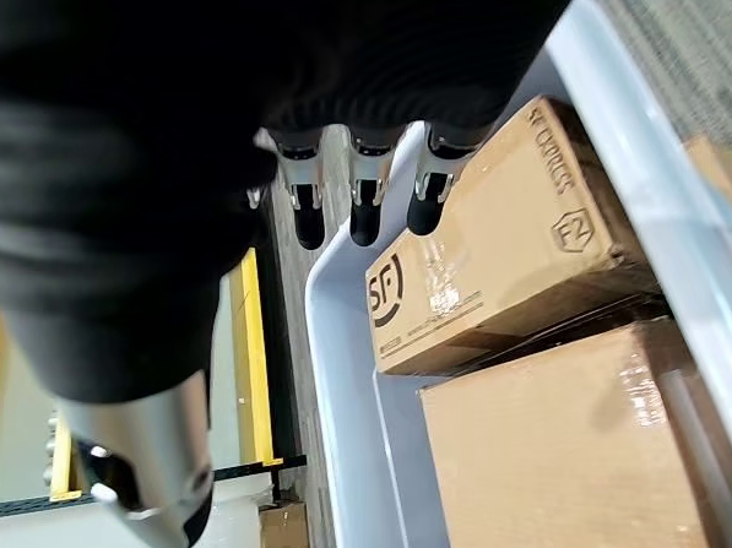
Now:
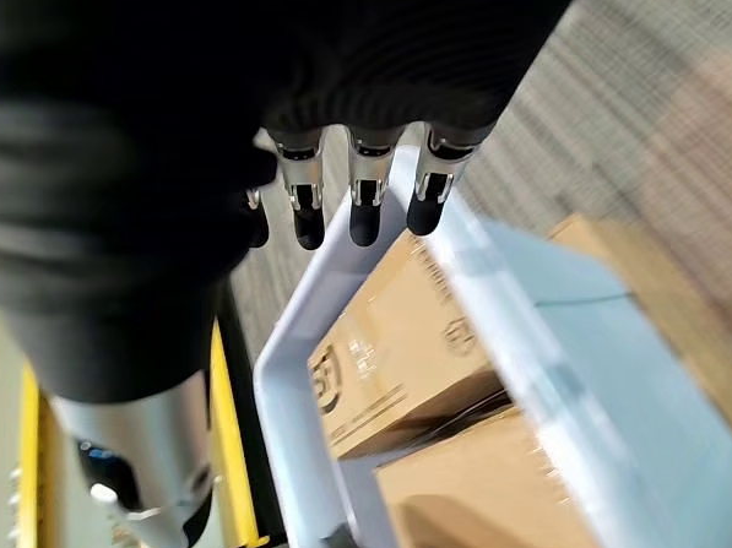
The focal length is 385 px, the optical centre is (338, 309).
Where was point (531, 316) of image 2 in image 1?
[702, 185]
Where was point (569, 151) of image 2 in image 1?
[693, 74]
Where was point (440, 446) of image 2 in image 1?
[504, 368]
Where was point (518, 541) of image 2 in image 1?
[589, 466]
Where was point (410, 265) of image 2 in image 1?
[518, 150]
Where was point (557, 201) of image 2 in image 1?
hidden
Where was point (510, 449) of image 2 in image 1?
[601, 369]
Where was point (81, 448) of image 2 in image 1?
on the gripper
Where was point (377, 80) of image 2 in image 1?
on the gripper
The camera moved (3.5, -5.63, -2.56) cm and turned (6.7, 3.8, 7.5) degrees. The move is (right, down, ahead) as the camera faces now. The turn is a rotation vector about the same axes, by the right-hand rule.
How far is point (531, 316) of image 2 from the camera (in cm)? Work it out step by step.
Match in image 1: (702, 185)
Lens distortion: small
Corrected for the turn = (702, 185) rotated by (-6.7, -3.8, -7.5) degrees = (631, 198)
Shift in y = 198 - 316 = -118 px
Pixels from centre = 198 - 309 = -111 px
Depth = (focal length * move down - pixels from centre * move ahead) / shift = (385 * (-5.63) - (-111) * (-2.56)) / (-118) = (-2167.55 - 284.16) / (-118) = -2451.71 / (-118) = 20.8 cm
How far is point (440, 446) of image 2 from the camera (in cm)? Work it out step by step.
Match in image 1: (504, 368)
Lens distortion: small
Corrected for the turn = (504, 368) rotated by (-6.7, -3.8, -7.5) degrees = (487, 392)
Shift in y = 392 - 446 = -54 px
Pixels from centre = 392 - 309 = 83 px
Depth = (focal length * move down - pixels from centre * move ahead) / shift = (385 * (-5.63) - 83 * (-2.56)) / (-54) = (-2167.55 - (-212.48)) / (-54) = -1955.07 / (-54) = 36.2 cm
